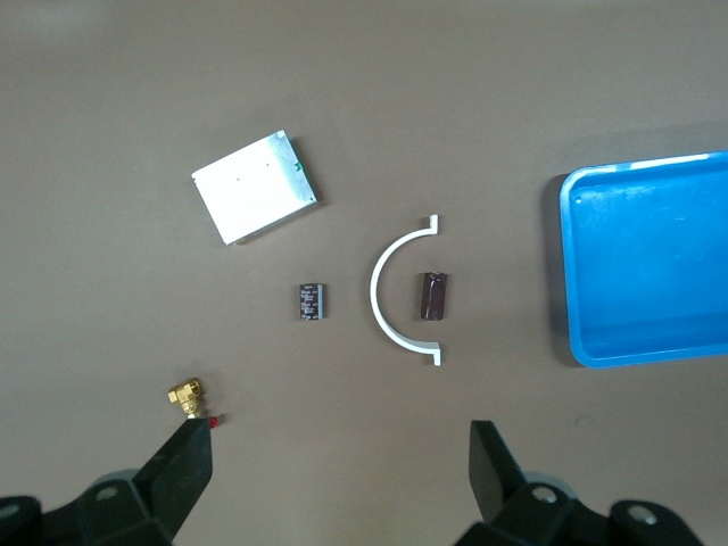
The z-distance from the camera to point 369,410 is 61.9 centimeters.
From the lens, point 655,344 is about 59.1 centimeters away.
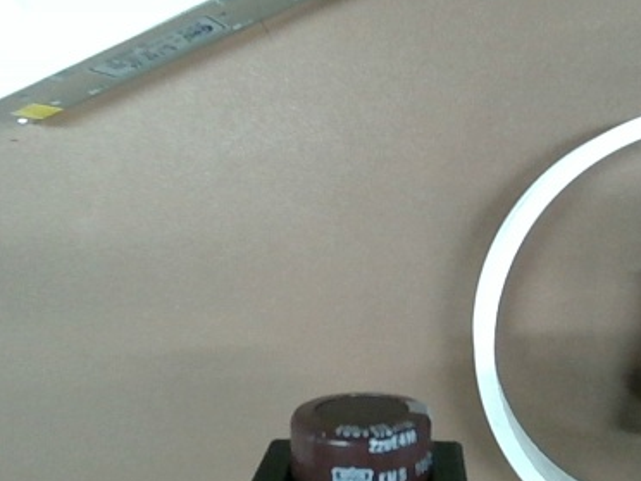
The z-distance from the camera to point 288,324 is 27.2 centimeters.
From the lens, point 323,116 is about 26.0 centimeters away.
